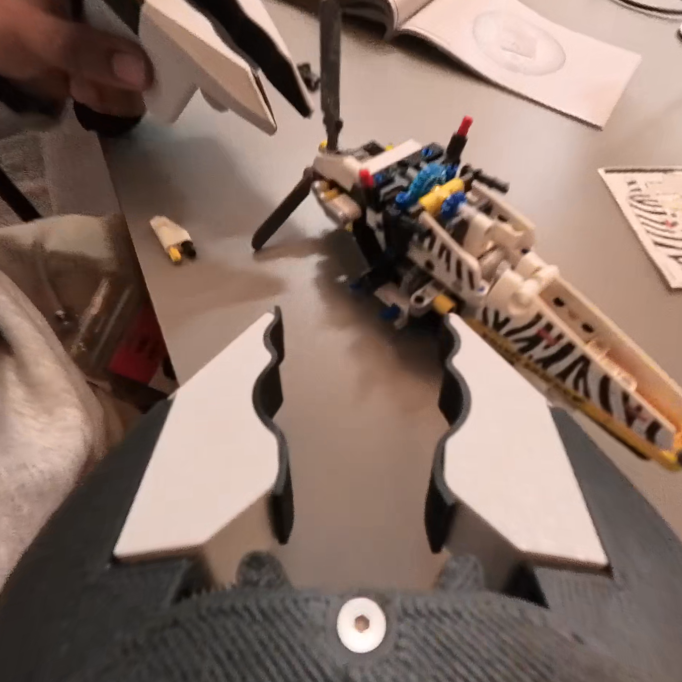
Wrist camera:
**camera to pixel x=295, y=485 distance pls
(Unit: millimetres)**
169 millimetres from the camera.

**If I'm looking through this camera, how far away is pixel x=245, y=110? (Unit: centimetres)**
Estimated at 18.7 centimetres.

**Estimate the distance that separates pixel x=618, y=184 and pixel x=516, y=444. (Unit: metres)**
0.277 metres

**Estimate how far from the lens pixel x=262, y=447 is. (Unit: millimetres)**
Depth: 80 millimetres.

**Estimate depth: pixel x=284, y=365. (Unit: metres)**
Looks like 0.196 metres.

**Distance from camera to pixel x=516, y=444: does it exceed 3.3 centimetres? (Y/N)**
Y.

